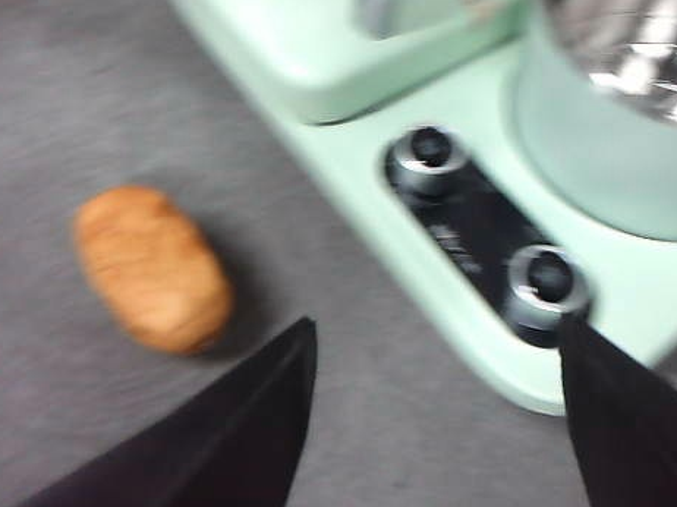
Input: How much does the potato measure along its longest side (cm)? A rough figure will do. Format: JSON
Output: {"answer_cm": 10}
